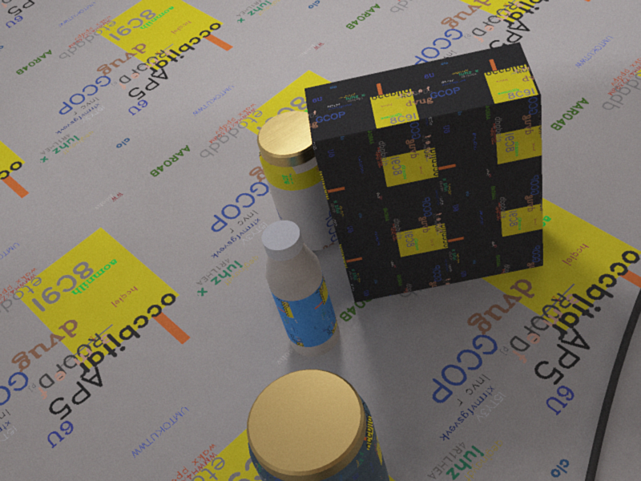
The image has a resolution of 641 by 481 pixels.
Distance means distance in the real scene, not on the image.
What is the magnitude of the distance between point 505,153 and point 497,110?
4.5 cm

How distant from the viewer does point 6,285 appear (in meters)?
0.92

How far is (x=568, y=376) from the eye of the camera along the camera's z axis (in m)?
0.73

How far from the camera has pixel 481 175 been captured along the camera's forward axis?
71.5 cm

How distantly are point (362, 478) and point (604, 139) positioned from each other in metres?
0.45

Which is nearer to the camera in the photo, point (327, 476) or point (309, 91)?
point (327, 476)

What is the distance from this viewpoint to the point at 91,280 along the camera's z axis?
2.945 feet

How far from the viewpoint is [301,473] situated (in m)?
0.59

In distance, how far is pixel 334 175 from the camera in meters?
0.70

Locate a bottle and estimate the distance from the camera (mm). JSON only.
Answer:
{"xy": [299, 290], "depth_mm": 722}

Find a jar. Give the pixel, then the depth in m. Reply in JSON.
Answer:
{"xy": [296, 178], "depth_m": 0.788}

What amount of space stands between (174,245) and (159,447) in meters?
0.22

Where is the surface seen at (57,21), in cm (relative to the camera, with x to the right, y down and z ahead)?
(-34.6, -28.8, 121.0)

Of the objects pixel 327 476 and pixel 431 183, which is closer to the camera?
pixel 327 476

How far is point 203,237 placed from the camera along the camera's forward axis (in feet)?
2.97

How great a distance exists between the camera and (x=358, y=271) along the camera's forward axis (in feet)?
2.58

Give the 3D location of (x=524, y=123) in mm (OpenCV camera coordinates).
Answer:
(150, -86, 678)

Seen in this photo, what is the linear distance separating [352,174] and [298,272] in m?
0.09

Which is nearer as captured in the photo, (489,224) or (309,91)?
(309,91)
